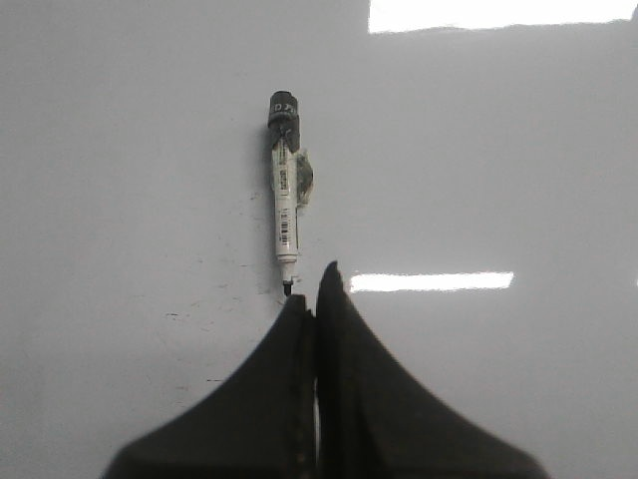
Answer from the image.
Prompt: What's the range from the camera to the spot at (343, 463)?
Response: The image puts the spot at (343, 463) at a depth of 74 mm.

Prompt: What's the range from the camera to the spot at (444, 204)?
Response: The image puts the spot at (444, 204) at a depth of 344 mm.

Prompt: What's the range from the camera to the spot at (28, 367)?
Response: The image puts the spot at (28, 367) at a depth of 323 mm.

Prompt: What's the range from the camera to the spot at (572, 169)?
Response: The image puts the spot at (572, 169) at a depth of 347 mm.

